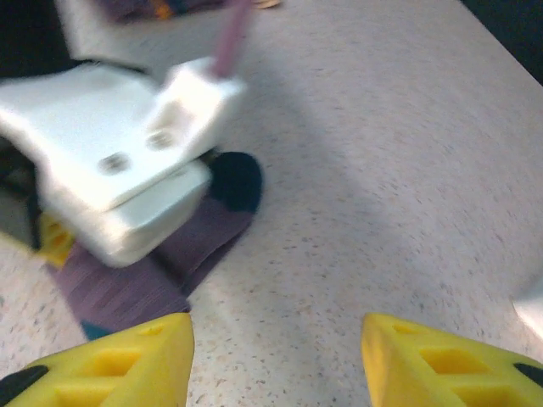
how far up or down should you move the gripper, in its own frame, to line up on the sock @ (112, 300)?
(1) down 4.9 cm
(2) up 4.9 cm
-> (1) down 4.9 cm
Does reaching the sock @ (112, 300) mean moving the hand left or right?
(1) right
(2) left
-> (2) left
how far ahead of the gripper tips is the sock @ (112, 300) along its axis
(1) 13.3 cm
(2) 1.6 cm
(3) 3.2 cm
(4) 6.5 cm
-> (4) 6.5 cm
